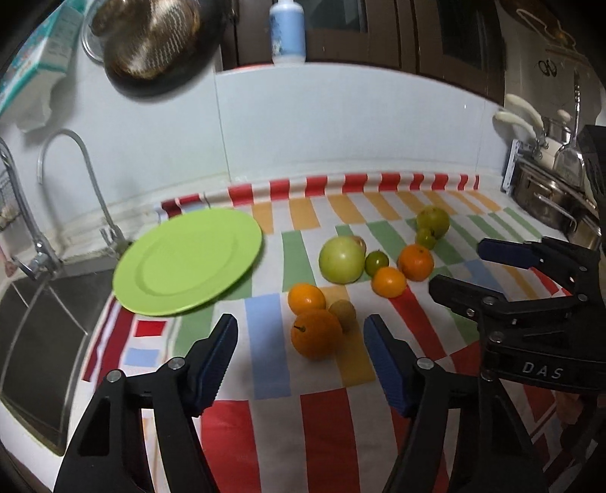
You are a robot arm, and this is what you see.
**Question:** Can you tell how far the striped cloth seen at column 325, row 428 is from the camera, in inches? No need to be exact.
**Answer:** 5 in

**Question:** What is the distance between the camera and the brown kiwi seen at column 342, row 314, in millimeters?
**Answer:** 194 mm

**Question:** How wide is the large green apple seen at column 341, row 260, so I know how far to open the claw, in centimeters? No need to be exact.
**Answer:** 5 cm

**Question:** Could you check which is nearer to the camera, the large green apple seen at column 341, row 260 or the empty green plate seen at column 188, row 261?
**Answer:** the large green apple

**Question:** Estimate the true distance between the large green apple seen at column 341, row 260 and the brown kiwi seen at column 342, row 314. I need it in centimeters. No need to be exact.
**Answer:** 6 cm

